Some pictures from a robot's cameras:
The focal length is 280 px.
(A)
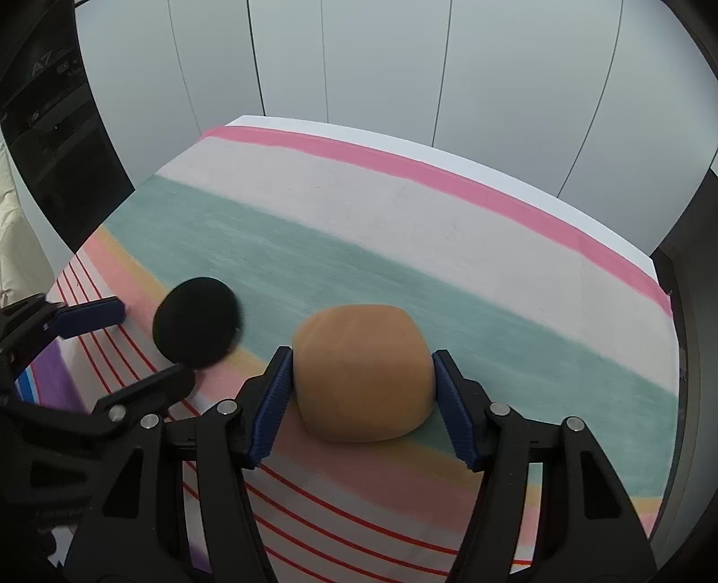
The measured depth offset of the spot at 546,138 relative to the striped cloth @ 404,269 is 45 cm.
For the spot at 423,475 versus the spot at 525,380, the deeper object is the spot at 525,380.
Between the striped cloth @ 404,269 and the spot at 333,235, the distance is 5 cm.
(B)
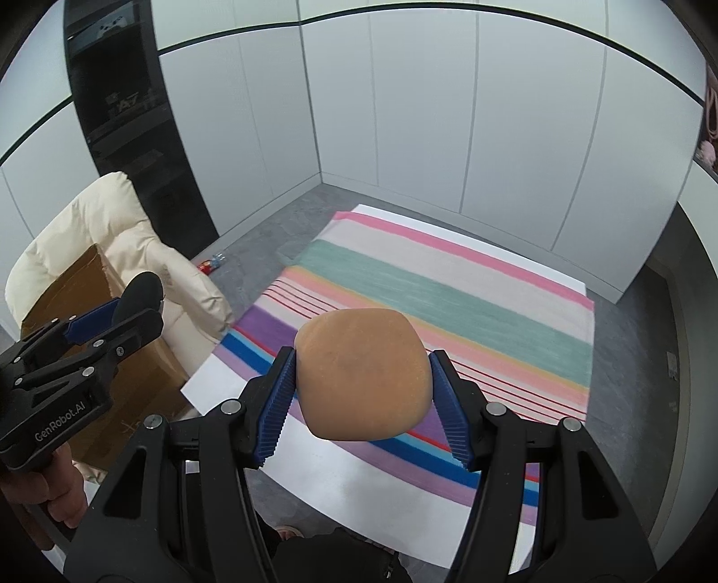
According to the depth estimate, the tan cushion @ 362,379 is 10 cm from the camera.
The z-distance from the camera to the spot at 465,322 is 41 cm.
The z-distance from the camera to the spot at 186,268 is 43 cm.
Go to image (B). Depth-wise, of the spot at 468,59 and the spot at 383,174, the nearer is the spot at 468,59.
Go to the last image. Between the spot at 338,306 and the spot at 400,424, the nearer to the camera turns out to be the spot at 400,424.
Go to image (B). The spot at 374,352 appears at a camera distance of 11 cm.
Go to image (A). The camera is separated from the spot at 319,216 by 18 cm.
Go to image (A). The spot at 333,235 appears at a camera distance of 17 cm.
